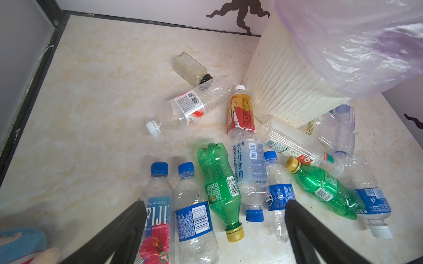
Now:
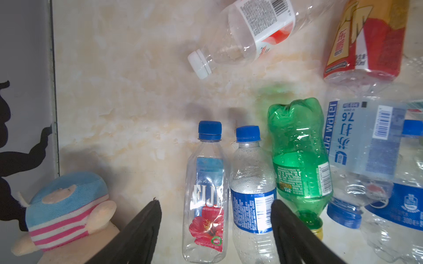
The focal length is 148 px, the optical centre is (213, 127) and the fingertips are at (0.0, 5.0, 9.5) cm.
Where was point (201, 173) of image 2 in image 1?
[152, 198]
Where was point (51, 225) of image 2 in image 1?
out of view
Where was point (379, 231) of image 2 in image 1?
[275, 221]
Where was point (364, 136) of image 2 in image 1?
[247, 159]
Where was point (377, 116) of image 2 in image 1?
[250, 148]
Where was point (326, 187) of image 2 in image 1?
[234, 191]
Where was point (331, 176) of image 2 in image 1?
[237, 185]
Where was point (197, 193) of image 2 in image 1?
[148, 215]
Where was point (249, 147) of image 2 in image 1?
[187, 176]
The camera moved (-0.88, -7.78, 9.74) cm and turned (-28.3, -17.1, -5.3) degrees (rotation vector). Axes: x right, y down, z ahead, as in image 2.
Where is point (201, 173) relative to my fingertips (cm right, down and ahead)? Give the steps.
Match in image 1: (152, 198)
Lens distortion: small
Corrected for the turn = (152, 198) rotated by (28.3, 17.1, 5.3) degrees = (201, 115)
Disparity in y = 115 - 173 = -58 px
Pixels from centre = 115 - 127 = -12 px
Depth = (focal length * move down - pixels from centre * move ahead) / disparity = (148 * (-7.78) - (-12) * 9.74) / (-58) = (-1151.44 - (-116.88)) / (-58) = -1034.56 / (-58) = 17.8 cm
Right of the camera ~ -1.4 cm
Down from the camera ~ 5.3 cm
Offset = (right, down, depth) - fingertips = (-1.4, 5.3, 17.8) - (0.0, 5.0, 9.5) = (-1.4, 0.3, 8.3) cm
Between the fingers? no
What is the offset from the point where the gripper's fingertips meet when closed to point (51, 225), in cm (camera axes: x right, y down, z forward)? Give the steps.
Match in image 1: out of view, so can't triangulate
Depth by eye ~ 16.3 cm
Right of the camera ~ -17.9 cm
Down from the camera ~ 10.2 cm
Offset = (right, down, depth) - fingertips = (-17.9, 10.2, 16.3) - (0.0, 5.0, 9.5) = (-17.9, 5.2, 6.8) cm
Between the fingers? no
